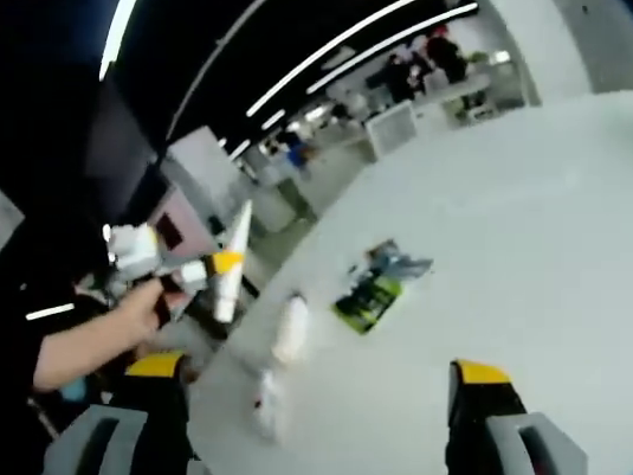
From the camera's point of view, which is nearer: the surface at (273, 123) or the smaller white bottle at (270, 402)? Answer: the smaller white bottle at (270, 402)
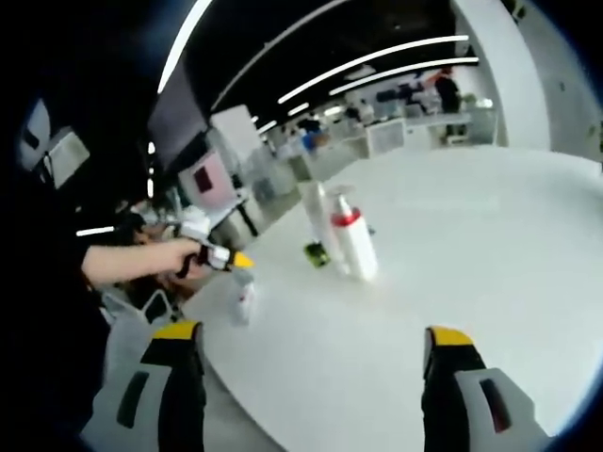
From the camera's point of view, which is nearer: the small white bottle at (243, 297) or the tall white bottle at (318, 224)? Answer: the tall white bottle
